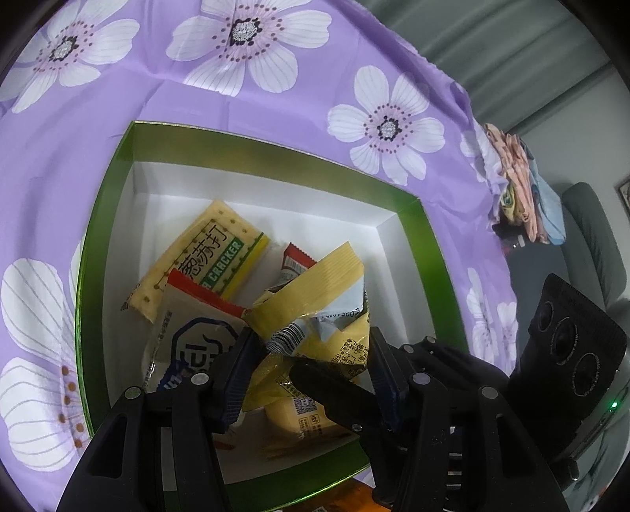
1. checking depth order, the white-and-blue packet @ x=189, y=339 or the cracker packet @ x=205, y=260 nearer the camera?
white-and-blue packet
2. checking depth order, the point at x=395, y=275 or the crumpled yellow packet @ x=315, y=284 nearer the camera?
crumpled yellow packet @ x=315, y=284
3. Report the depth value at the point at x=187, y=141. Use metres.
0.119
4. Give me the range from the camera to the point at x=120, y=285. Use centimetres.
11.2
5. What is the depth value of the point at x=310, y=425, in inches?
4.9
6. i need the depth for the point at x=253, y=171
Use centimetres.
16.0
